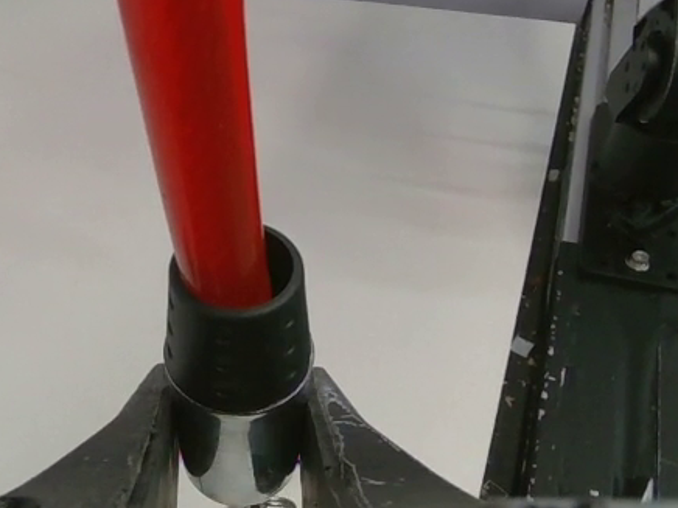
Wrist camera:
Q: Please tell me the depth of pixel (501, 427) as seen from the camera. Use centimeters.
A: 38.7 cm
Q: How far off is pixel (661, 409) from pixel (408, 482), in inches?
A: 13.9 in
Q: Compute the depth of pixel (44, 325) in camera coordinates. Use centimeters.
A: 42.7 cm
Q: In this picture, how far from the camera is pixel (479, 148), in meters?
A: 0.565 m
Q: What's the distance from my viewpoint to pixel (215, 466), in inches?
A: 4.8 in
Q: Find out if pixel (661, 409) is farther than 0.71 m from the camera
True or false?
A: false
